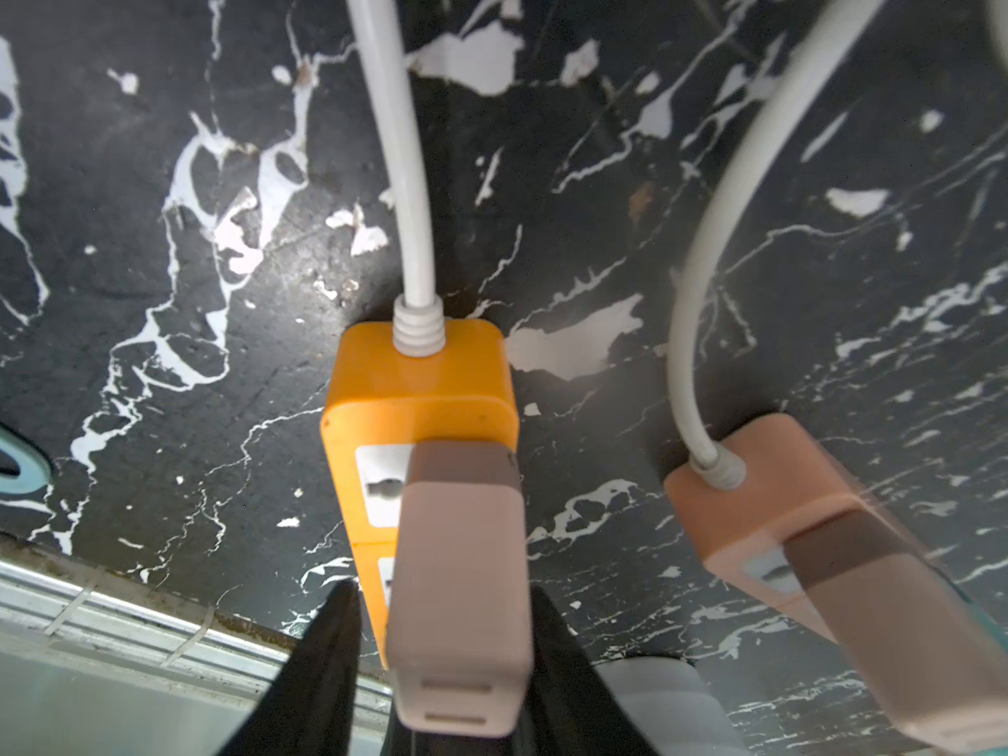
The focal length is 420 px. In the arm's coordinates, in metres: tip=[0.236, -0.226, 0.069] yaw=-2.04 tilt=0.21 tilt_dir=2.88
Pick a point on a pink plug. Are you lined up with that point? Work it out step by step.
Pink plug: pixel (460, 589)
Spot straight below the gripper: (443, 610)
Gap right in the picture ≈ 0.003 m
Gap up in the picture ≈ 0.022 m
Picture right, in the arm's axes = (cos(yaw), sin(yaw)) = (cos(-2.04), sin(-2.04)) = (-0.452, -0.892)
Picture up, in the arm's axes = (-sin(yaw), cos(yaw)) = (0.892, -0.452)
Move = gap right · picture right + gap up · picture up = 0.003 · (-0.452, -0.892) + 0.022 · (0.892, -0.452) = (0.018, -0.013) m
Goal = tip + move = (0.236, -0.226) + (0.018, -0.013) = (0.254, -0.239) m
Length of the move = √(0.018² + (-0.013)²) = 0.022 m
Lined up (within 0.02 m)? 0.022 ≥ 0.02, so no
